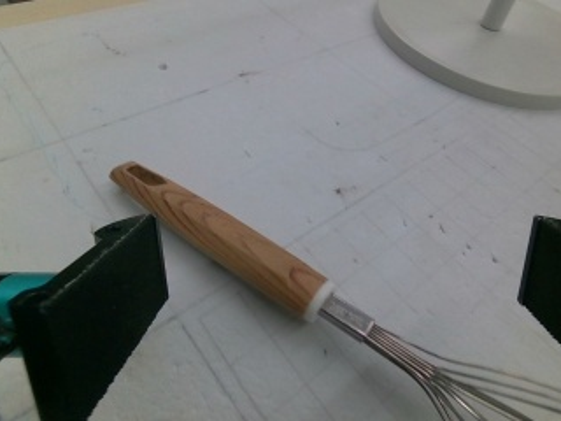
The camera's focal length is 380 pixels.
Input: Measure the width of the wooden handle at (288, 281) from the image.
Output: Approximately 2.0 cm.
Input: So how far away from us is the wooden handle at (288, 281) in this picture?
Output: Approximately 15.0 cm.
